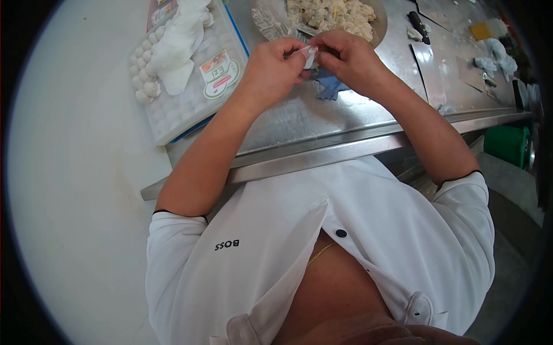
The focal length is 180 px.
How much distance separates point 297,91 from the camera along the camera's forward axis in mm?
386

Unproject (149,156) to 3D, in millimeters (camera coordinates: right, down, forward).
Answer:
(-328, -25, 359)

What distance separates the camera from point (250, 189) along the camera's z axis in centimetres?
28.0

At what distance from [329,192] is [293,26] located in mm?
385

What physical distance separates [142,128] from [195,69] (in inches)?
7.88

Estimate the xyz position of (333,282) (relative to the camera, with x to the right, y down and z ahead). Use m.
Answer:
(0.048, 0.104, 0.128)

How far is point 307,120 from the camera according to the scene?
40.4cm

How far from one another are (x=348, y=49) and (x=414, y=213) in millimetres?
213

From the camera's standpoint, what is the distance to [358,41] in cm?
16.1

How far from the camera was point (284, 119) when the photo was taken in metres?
0.41

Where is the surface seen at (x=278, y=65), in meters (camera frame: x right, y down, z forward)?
(-0.002, -0.119, 0.184)

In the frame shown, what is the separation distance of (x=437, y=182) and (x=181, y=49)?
551mm

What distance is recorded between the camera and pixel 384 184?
20.6 centimetres

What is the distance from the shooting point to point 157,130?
0.36 meters

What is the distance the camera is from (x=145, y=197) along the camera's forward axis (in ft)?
1.12

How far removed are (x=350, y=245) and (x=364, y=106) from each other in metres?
0.35

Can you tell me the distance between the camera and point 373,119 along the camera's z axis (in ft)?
1.26
